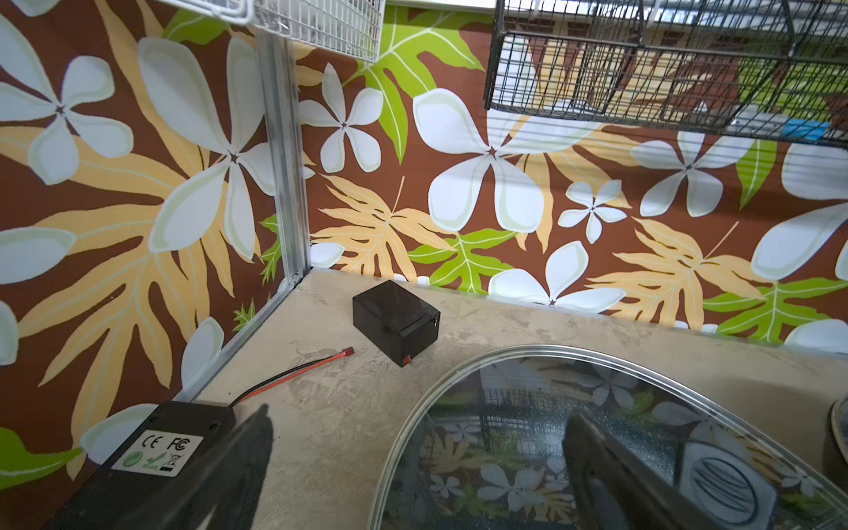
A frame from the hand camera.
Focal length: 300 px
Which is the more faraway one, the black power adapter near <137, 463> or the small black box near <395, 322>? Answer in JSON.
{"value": "small black box"}

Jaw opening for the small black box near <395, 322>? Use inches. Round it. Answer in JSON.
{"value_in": 4}

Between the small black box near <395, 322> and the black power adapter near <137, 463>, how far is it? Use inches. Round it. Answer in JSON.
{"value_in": 10}

